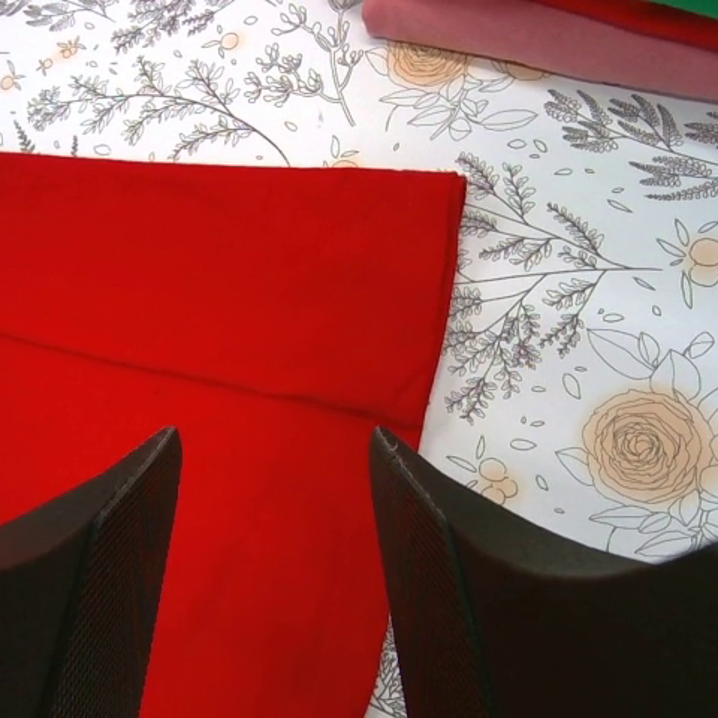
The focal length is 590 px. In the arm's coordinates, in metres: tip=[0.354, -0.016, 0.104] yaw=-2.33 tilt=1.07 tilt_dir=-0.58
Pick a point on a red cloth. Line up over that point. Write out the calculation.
Red cloth: pixel (14, 314)
Spot straight below the gripper: (345, 451)
Offset right in the picture: about -0.166 m
Offset up in the picture: about 0.067 m
Picture right, in the arm's axes = (cos(yaw), sin(yaw)) = (cos(-2.33), sin(-2.33)) = (-0.688, -0.725)
Picture up, in the arm's axes = (-sin(yaw), cos(yaw)) = (0.725, -0.688)
Move = offset right * picture right + offset up * picture up = -0.166 * (-0.688, -0.725) + 0.067 * (0.725, -0.688) = (0.163, 0.074) m
New position = tip + move = (0.354, -0.016) + (0.163, 0.074) = (0.517, 0.058) m
Distance to move = sqrt(0.163^2 + 0.074^2) = 0.179 m
Lined up already (within 0.02 m)? 0.179 >= 0.02, so no
